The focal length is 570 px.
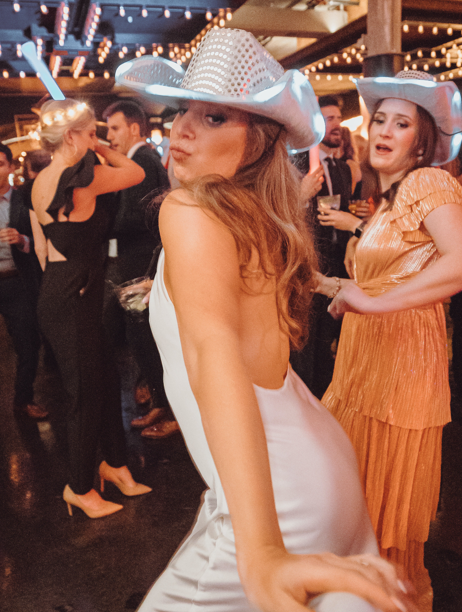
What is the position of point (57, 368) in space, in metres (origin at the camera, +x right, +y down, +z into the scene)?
(-1.60, 0.58, 5.24)

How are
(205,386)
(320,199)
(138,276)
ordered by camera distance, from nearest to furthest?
(205,386) → (320,199) → (138,276)

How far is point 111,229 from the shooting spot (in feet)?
11.0

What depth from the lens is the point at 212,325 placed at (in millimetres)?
742

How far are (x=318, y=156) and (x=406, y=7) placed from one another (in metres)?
4.79

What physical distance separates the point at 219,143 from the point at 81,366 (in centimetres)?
177

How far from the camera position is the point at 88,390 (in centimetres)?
257

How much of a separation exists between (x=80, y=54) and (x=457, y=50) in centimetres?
745

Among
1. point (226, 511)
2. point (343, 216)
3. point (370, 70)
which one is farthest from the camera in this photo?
point (370, 70)

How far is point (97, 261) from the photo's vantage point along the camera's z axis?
2.60 meters

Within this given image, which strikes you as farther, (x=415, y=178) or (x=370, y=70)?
(x=370, y=70)

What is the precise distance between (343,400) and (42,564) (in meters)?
1.50

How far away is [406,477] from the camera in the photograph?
5.35 ft

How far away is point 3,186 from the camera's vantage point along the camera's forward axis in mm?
3977

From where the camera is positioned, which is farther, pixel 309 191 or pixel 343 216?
pixel 309 191

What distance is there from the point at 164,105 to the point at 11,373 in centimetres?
463

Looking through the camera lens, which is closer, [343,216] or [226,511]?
[226,511]

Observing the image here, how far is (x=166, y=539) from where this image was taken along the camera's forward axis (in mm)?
2453

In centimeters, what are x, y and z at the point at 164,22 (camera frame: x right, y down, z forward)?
(-88, -372, 768)

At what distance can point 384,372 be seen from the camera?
5.42 feet

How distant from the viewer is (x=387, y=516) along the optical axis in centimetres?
164

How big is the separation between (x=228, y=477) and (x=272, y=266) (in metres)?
0.36

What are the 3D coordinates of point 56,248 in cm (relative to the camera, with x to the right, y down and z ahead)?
(-76, -25, 252)
